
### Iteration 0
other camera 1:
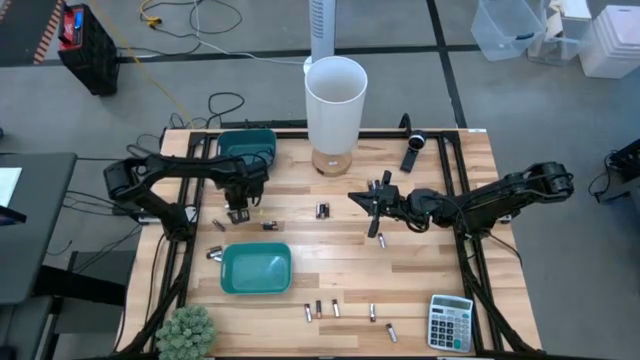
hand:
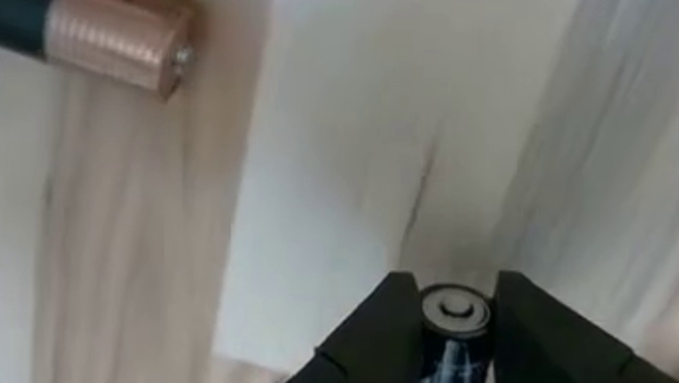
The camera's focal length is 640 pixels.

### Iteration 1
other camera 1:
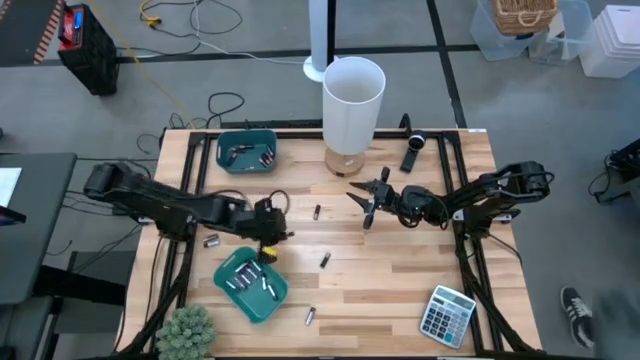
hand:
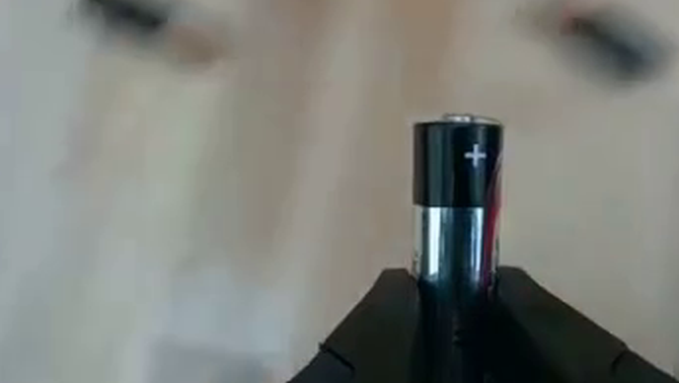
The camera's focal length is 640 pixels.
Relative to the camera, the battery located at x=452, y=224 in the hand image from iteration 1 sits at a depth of 8.8 cm.

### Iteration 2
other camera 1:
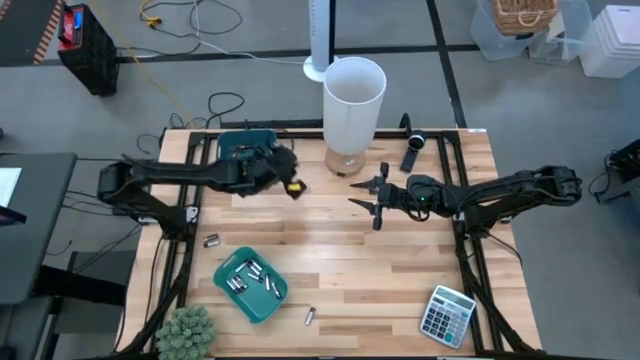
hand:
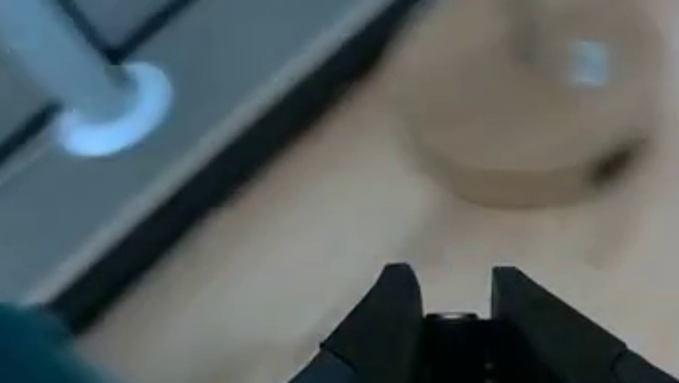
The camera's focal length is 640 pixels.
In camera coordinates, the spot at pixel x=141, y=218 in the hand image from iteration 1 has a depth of 22.2 cm.
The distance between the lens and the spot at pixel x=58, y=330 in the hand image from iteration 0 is 12.7 cm.
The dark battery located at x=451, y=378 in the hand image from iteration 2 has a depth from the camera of 8.9 cm.
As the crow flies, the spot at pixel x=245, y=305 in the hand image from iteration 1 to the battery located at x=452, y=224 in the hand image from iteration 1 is 13.7 cm.
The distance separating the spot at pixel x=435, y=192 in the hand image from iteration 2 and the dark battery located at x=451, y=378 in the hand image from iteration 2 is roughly 24.8 cm.
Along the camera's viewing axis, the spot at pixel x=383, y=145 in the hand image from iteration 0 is 10.4 cm out.
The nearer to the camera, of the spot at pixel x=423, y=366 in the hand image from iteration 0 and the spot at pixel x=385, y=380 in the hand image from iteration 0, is the spot at pixel x=385, y=380 in the hand image from iteration 0.
